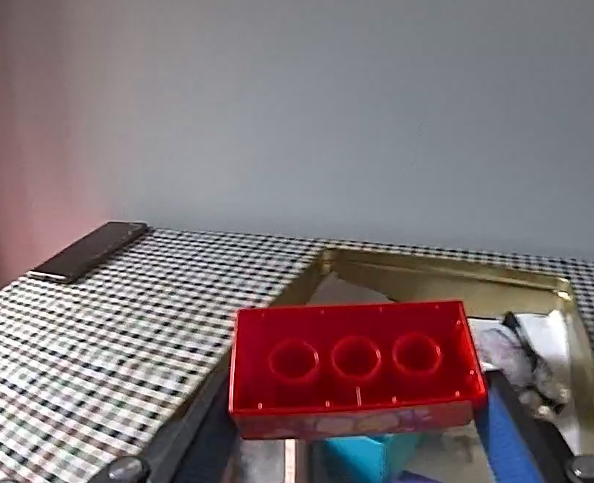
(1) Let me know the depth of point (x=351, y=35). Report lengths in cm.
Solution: ~44.4 cm
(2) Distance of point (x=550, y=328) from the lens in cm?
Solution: ~28.8 cm
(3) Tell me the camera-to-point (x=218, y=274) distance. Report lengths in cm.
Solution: ~43.9 cm
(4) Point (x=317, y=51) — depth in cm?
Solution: ~46.2 cm
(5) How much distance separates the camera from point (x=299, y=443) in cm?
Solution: ~18.5 cm
